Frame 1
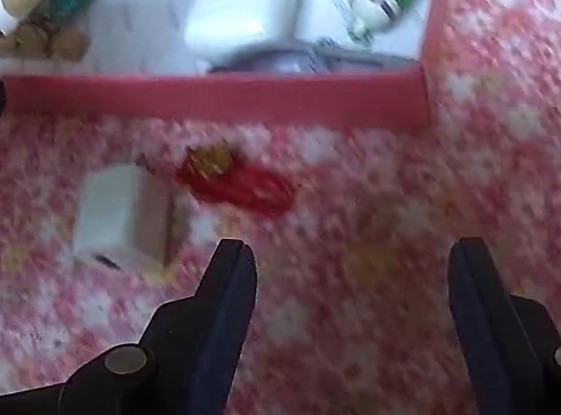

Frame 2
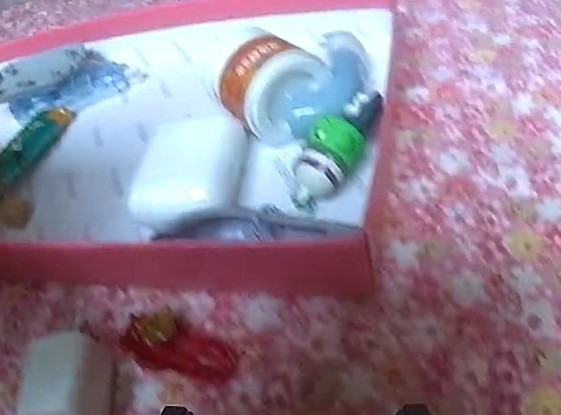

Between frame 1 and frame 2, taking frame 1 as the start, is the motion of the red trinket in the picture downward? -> yes
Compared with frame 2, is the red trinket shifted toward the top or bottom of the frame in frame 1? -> top
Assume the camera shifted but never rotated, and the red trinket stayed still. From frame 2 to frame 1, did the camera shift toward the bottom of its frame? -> yes
